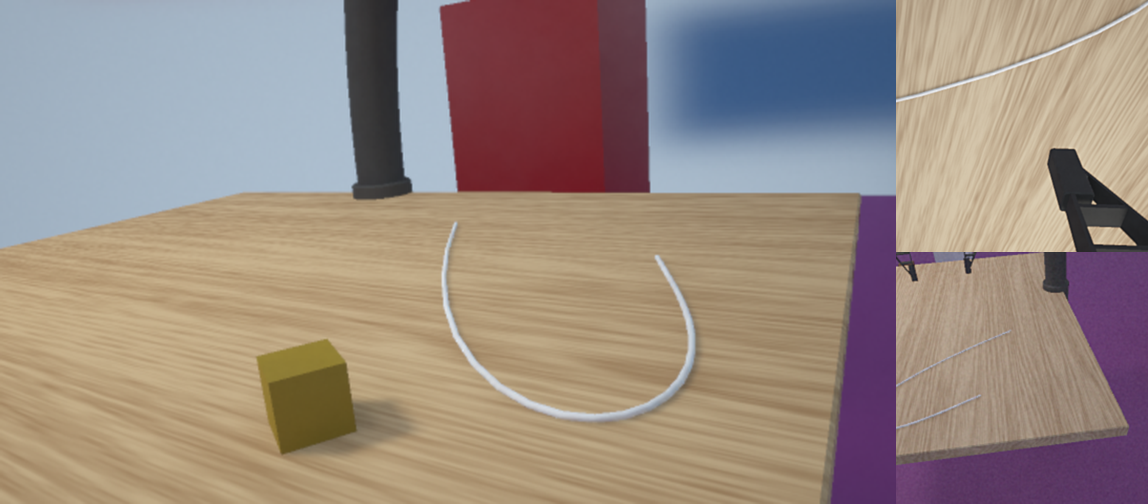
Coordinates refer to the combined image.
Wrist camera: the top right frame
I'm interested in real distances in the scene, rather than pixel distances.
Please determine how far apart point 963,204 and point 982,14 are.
29.7cm.
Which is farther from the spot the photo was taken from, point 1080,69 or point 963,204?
Point 963,204.
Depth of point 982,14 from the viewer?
32.5cm.
